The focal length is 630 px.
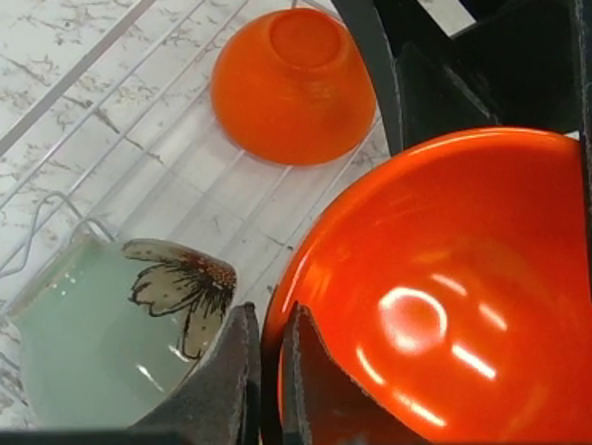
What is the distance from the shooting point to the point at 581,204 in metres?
0.154

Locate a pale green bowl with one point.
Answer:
[106, 338]

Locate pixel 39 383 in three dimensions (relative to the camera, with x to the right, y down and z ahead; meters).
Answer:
(-0.114, 0.072, 0.274)

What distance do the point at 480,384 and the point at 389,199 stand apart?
68 mm

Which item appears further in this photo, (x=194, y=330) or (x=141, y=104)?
(x=141, y=104)

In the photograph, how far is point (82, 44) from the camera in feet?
1.505

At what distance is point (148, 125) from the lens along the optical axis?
1.432 ft

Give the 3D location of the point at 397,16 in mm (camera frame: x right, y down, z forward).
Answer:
(32, -65, 202)

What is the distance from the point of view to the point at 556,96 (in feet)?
0.676

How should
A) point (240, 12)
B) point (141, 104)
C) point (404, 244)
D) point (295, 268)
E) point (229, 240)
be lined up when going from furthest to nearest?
1. point (240, 12)
2. point (141, 104)
3. point (229, 240)
4. point (404, 244)
5. point (295, 268)

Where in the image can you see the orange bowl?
(498, 290)

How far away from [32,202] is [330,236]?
1.072 feet

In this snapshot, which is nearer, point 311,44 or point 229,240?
point 311,44

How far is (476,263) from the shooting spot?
0.175 m

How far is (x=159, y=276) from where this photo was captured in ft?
0.885

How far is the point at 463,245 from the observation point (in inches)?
6.81

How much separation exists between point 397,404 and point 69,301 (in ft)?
0.515

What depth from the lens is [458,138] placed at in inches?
5.46

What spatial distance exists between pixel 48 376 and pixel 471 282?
0.188 metres
